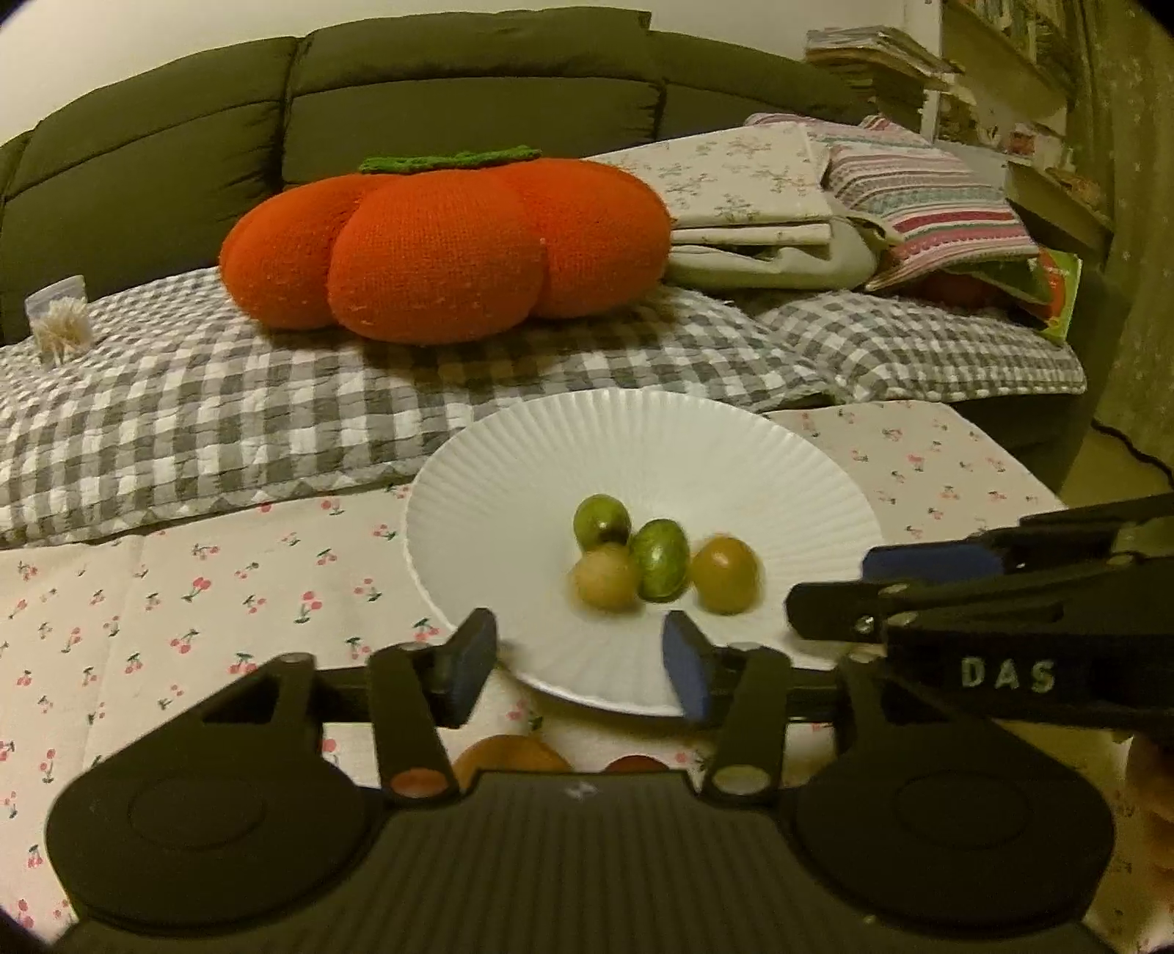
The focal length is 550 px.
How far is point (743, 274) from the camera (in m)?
0.51
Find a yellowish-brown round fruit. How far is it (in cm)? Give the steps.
Location: (723, 571)
Edges: (696, 587), (758, 562)
Apparent size = √((758 - 696)² + (587 - 562)²) = 67 px
Real size ≈ 2.6 cm
Depth = focal length · real size / apparent size = 550 · 2.6 / 67 = 21.3 cm
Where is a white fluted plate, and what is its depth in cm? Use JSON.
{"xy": [495, 498], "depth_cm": 25.8}
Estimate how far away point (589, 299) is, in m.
0.33
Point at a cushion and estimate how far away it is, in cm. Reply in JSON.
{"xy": [569, 81], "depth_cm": 65.8}
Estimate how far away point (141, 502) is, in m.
0.24
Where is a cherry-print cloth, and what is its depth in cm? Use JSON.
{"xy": [177, 641], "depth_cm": 20.0}
